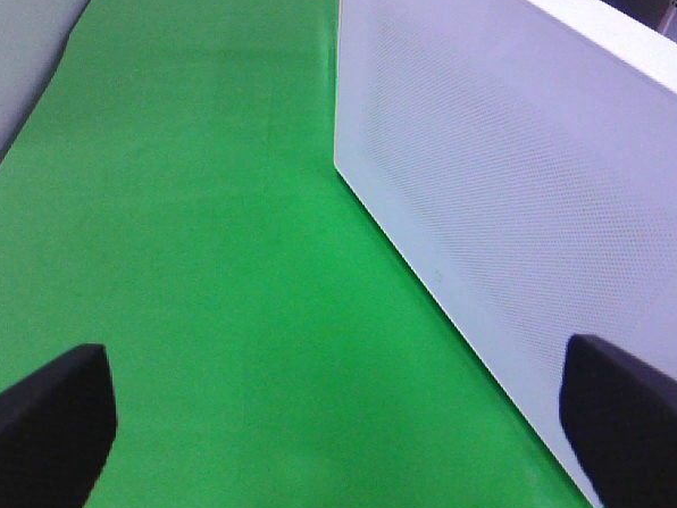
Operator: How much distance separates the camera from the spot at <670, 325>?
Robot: The spot at <670, 325> has a depth from the camera of 9.3 in.
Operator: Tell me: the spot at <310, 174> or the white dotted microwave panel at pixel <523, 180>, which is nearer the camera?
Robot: Of the two, the spot at <310, 174> and the white dotted microwave panel at pixel <523, 180>, the one nearest the camera is the white dotted microwave panel at pixel <523, 180>.
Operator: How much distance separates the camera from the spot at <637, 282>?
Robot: The spot at <637, 282> sits 9.6 in from the camera.
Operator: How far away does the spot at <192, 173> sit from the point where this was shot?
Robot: The distance between the camera and the spot at <192, 173> comes out to 20.6 in.
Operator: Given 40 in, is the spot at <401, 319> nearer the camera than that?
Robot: Yep
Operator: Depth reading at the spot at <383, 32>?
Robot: By my estimate, the spot at <383, 32> is 14.0 in from the camera.
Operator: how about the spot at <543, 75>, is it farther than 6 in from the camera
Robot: Yep
